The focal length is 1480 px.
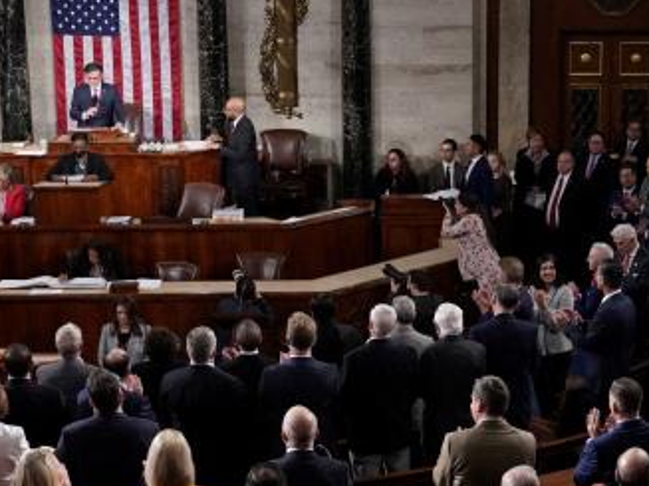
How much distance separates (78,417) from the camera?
26.5 ft

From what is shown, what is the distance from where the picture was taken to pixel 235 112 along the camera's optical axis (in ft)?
48.5

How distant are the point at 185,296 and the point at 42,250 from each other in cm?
188

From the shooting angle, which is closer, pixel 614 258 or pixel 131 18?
pixel 614 258

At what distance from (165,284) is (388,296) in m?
1.79

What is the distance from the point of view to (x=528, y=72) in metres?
16.3

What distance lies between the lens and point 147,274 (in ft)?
43.3

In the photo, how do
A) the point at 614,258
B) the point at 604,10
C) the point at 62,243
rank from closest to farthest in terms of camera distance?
the point at 614,258 < the point at 62,243 < the point at 604,10

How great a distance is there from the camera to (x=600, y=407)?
923 centimetres

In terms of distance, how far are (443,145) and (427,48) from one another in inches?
63.9

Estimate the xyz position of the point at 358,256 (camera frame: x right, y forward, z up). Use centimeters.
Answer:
(32, 1389, -13)

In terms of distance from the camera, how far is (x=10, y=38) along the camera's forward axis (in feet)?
52.4

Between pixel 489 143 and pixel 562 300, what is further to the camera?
pixel 489 143

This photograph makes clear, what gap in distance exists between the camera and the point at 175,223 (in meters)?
13.1

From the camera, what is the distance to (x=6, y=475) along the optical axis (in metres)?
7.01

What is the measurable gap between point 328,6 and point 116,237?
173 inches

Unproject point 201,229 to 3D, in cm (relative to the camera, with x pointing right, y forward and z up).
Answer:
(-104, 1306, 12)

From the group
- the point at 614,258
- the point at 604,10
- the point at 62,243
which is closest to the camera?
the point at 614,258

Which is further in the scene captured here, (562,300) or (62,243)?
(62,243)

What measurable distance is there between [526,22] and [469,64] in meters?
0.83

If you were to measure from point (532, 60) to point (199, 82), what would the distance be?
11.9 feet

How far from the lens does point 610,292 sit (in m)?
9.36

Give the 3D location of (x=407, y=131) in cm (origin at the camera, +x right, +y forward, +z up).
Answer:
(91, 1614, 121)
